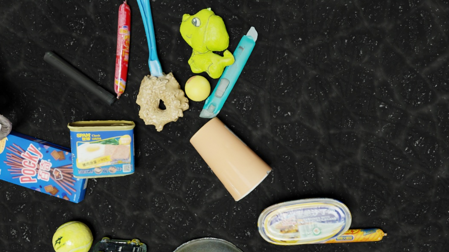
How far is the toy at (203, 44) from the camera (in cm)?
61.0
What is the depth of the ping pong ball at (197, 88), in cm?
62.1
